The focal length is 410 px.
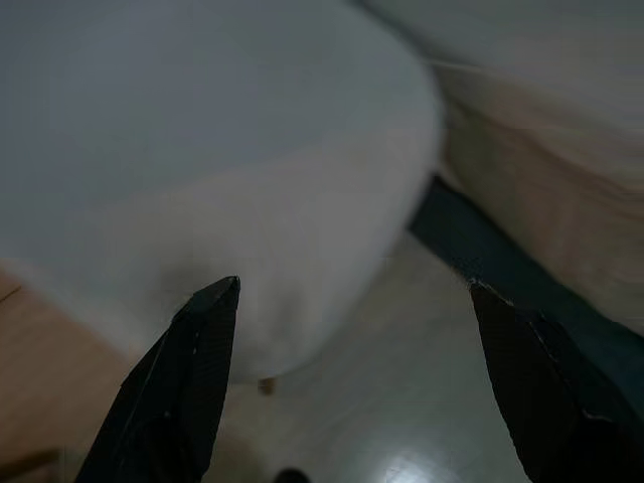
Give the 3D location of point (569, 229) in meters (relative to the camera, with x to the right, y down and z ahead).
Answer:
(0.303, -0.006, 0.500)

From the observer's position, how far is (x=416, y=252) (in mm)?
843

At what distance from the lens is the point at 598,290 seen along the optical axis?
20.40 inches

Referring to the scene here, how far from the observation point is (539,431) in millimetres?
78

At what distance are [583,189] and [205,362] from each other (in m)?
0.494

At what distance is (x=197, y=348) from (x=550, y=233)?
1.800 ft

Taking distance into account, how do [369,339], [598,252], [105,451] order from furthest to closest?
[369,339]
[598,252]
[105,451]

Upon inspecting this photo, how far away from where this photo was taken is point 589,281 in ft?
1.709

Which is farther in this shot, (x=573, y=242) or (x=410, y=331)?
(x=410, y=331)

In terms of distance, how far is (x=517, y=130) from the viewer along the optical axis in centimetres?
47.5

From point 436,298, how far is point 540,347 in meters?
0.758

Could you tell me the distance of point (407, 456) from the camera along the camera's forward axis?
70.3cm

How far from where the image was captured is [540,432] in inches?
3.04

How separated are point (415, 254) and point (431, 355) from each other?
0.662ft

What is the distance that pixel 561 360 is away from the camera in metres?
0.075

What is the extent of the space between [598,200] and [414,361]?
1.479ft

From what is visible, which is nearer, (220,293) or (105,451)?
(105,451)

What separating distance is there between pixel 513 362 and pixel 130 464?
3.00 inches

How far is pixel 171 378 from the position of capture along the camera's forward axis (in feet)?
0.239

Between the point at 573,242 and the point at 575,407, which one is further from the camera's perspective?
the point at 573,242

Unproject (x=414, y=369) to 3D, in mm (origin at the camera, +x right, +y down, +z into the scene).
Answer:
(174, 256, 775)

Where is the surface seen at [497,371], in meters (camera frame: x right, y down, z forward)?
(0.042, 0.033, 0.097)

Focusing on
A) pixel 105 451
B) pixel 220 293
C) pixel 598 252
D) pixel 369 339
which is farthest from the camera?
pixel 369 339
